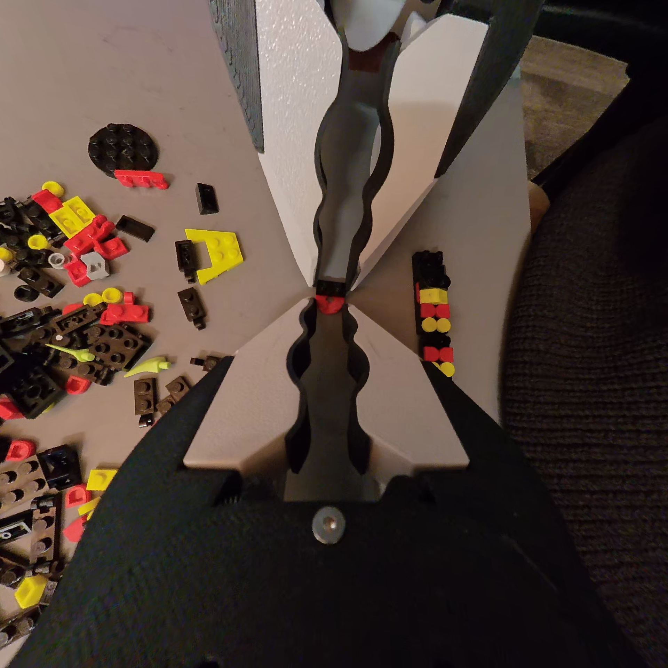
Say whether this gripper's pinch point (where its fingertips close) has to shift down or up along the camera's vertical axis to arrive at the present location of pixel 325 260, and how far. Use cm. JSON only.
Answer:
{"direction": "up", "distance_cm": 2.8}

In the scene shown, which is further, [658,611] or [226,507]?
[658,611]

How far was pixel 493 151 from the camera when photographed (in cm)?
19.5

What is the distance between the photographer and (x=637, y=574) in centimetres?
11.6

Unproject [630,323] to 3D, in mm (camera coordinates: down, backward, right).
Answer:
(-5, -136, 144)

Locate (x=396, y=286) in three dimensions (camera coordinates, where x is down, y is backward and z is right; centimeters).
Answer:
(-2.8, -16.4, 3.7)

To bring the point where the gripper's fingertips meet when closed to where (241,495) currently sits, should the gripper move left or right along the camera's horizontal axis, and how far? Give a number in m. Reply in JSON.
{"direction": "left", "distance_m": 0.021}

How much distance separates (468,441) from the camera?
0.226 feet

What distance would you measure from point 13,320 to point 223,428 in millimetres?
132

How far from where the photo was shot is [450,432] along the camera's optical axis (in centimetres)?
7.1

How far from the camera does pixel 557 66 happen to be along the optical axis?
1304 millimetres

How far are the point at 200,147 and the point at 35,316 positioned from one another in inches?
4.71

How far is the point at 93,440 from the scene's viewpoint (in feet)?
0.411

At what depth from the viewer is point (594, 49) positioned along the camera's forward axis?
6.98 inches

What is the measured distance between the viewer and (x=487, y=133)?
198mm

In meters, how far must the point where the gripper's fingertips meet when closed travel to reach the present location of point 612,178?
0.186

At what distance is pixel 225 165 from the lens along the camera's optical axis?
6.36 inches

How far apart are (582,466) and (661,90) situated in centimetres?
27.3

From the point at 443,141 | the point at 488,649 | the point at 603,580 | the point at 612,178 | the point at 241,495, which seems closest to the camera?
the point at 488,649

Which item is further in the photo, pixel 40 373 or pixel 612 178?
pixel 612 178

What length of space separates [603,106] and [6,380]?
6.950 ft

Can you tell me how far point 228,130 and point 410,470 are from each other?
20.0 centimetres

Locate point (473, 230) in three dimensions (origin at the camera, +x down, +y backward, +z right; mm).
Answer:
(-66, -180, 89)

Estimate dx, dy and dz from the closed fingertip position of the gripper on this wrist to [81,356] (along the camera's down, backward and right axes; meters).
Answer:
(0.024, 0.029, -0.111)

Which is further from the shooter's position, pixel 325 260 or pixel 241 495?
pixel 325 260

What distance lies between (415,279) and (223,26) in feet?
0.417

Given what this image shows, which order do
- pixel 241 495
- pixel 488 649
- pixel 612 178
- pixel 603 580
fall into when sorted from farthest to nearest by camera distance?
pixel 612 178 > pixel 603 580 > pixel 241 495 > pixel 488 649
